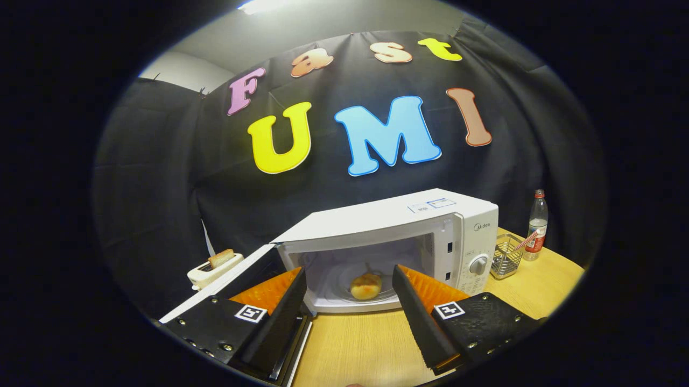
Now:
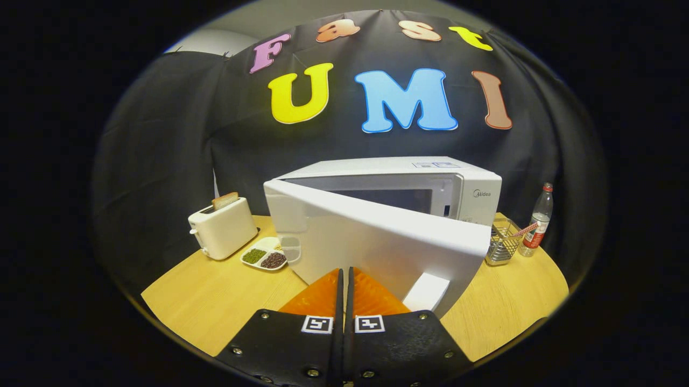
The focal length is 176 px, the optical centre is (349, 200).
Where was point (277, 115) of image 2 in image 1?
[261, 164]
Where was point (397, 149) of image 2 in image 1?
[385, 187]
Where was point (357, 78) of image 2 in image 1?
[337, 117]
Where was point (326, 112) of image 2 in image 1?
[310, 158]
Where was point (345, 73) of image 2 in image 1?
[324, 112]
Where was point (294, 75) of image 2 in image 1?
[272, 118]
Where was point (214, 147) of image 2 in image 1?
[200, 197]
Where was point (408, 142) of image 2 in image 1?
[395, 179]
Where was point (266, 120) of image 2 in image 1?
[250, 170]
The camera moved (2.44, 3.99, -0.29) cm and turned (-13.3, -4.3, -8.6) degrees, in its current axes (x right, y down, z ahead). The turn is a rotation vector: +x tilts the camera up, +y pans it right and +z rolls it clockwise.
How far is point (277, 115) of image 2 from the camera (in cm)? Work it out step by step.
Match in image 1: (261, 164)
Lens distortion: too large to triangulate
Depth by eye ≈ 62.7 cm
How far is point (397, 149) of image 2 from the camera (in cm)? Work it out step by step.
Match in image 1: (385, 187)
Lens distortion: too large to triangulate
Depth by eye ≈ 58.2 cm
